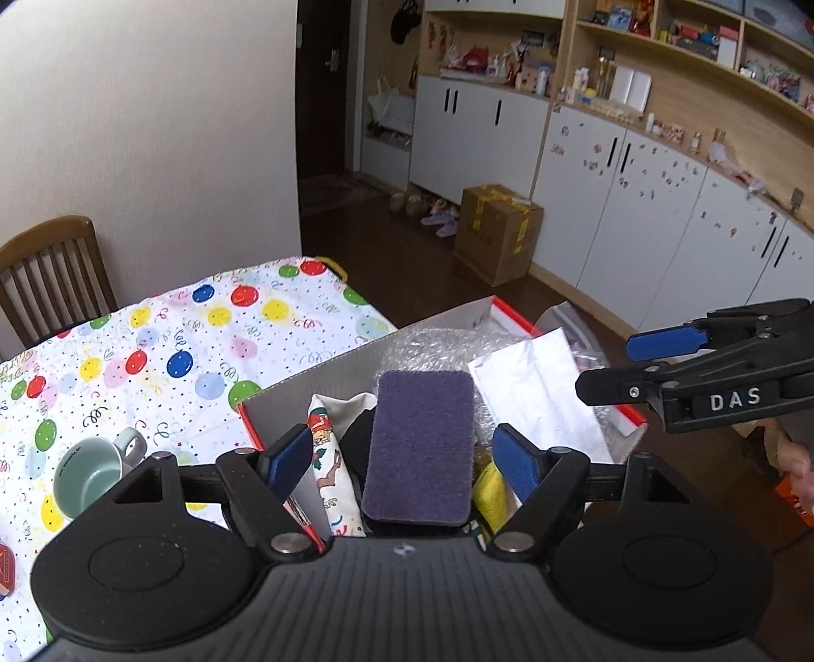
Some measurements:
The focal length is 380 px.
> Sliding the purple-topped green sponge away from the pale green mug? Push it left or right, as the camera sees it?
right
> If a grasp were aimed at the exact centre of this view, on which side of the gripper would the white tissue be, right or left?
right
> Which of the purple-topped green sponge or the cardboard carton at (498,231) would be the wrong answer to 'which is smaller in real life?'
the cardboard carton
> Once the picture is given a quarter turn to the left, is the white tissue positioned lower or higher than the pale green mug?
higher
